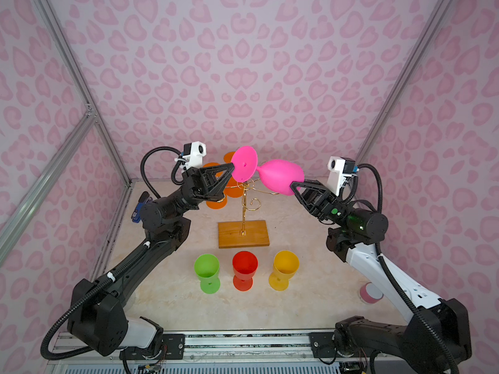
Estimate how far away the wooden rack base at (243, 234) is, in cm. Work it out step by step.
Physical size ≈ 21.5 cm
Opposite edges: (218, 235), (268, 232)
Apparent size = √((268 - 218)² + (235 - 232)²) = 50 px
Focal length ≈ 230 px
Distance = focal length × physical size / apparent size = 230 × 21.5 / 50 = 98.9 cm
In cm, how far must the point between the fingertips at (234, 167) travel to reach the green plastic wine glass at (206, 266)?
44.6
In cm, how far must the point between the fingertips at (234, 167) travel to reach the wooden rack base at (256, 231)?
55.9
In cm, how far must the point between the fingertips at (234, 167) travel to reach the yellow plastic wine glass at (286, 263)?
46.7
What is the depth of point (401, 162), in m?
0.915
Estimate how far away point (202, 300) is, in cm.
84.7
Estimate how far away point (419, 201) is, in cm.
84.3
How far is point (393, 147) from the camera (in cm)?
96.0
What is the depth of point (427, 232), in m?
0.804
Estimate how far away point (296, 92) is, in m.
0.926
